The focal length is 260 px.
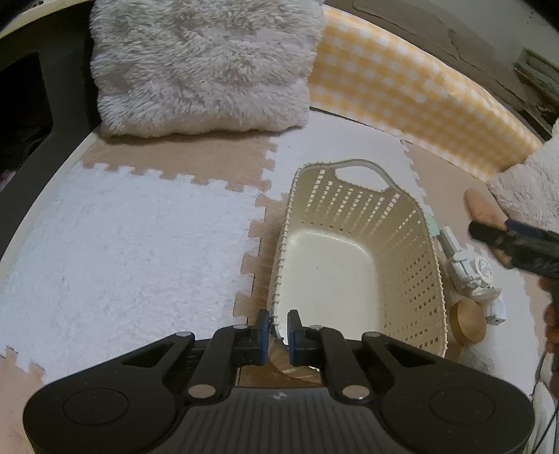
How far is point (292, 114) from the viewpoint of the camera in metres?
0.385

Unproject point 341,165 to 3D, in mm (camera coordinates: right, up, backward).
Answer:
(61, 85, -234)

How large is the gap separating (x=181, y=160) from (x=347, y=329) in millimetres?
306

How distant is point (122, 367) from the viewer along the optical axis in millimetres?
63

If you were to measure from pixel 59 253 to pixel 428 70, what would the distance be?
66.4 centimetres

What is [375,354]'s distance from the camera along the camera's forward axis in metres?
0.078

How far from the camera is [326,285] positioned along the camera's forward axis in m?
0.277

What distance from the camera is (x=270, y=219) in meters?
0.311

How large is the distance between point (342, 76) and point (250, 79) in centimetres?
22.7

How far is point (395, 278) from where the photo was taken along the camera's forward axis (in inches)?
10.13

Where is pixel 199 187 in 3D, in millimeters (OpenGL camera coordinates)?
(-99, 85, -315)

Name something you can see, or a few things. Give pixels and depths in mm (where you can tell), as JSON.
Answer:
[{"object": "puzzle floor mat", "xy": [140, 238], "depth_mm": 261}, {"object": "furry cushion", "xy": [203, 66], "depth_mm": 266}, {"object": "mint disc", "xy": [434, 227]}, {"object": "round wooden lid", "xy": [467, 321], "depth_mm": 271}, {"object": "white cylinder", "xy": [451, 241], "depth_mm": 336}, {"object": "yellow checked bolster", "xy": [412, 94], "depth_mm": 406}]

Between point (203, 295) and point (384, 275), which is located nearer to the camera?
point (203, 295)

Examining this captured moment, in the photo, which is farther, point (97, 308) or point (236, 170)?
point (236, 170)

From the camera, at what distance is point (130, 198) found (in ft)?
0.931

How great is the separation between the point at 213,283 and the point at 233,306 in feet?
0.101

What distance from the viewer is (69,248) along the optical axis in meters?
0.232

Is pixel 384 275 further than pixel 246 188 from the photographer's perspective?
No
